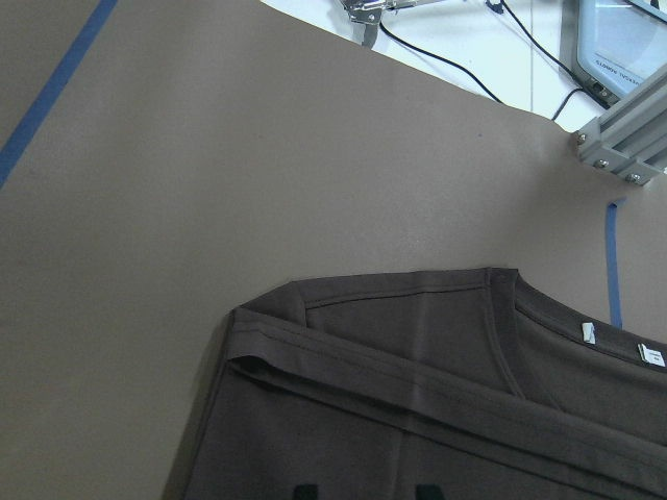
pixel (269, 282) depth value (cm)	27.8
farther from camera (pixel (645, 32) vs pixel (335, 332))	pixel (645, 32)
Euclidean pixel (67, 383)–pixel (386, 288) (cm)	17.8
depth reading for pixel (376, 432) (cm)	26.2
nearer the camera, pixel (386, 288) or pixel (67, 383)	pixel (67, 383)
lens-to-pixel (345, 403) distance (cm)	26.2
estimated 3D distance, pixel (335, 332) to pixel (269, 282) (cm)	4.7
Euclidean pixel (376, 432)–pixel (645, 32) (cm)	71.7
